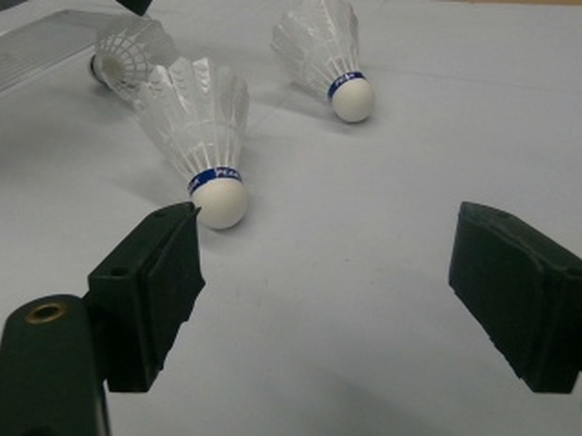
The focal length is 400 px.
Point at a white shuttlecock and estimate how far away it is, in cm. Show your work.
Position in the image: (315, 44)
Edges: (289, 71), (358, 54)
Size in pixels = √((358 - 289)² + (71 - 54)²) = 71 px
True size ≈ 4.6 cm
Depth = focal length × true size / size in pixels = 400 × 4.6 / 71 = 25.9 cm
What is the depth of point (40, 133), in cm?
28.2
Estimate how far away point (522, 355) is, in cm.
7.6
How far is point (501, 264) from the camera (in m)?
0.081
